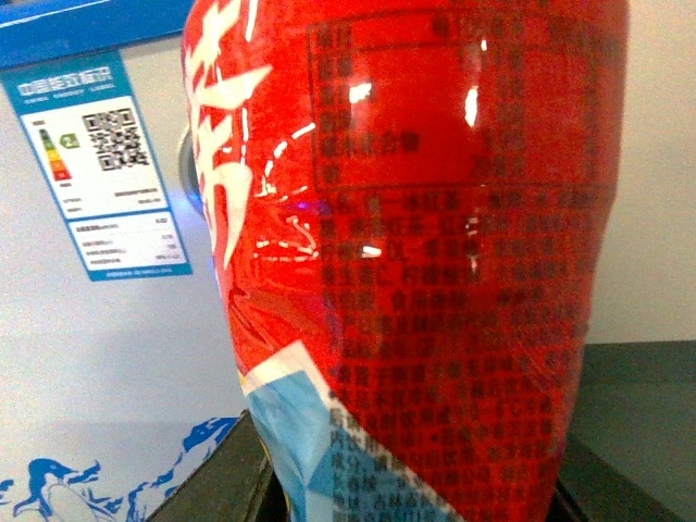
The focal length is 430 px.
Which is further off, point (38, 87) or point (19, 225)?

Point (19, 225).

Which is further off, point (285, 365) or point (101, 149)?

Point (101, 149).

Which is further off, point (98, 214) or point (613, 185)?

Point (98, 214).

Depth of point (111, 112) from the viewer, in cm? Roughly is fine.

18cm.

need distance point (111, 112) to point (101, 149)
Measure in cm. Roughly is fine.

2cm.

